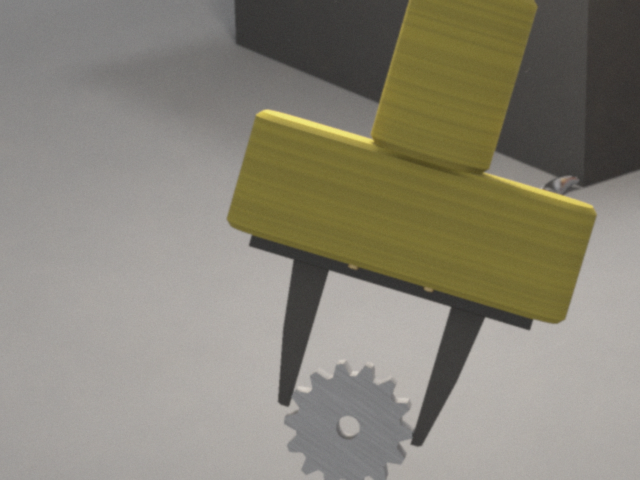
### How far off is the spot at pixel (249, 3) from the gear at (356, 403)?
Roughly 31.1 inches

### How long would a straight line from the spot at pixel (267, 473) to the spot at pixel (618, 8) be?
Roughly 18.3 inches

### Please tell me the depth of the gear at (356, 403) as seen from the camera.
Roughly 38.3 inches

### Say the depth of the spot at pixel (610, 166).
Roughly 57.5 inches

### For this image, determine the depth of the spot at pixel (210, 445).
Roughly 44.7 inches

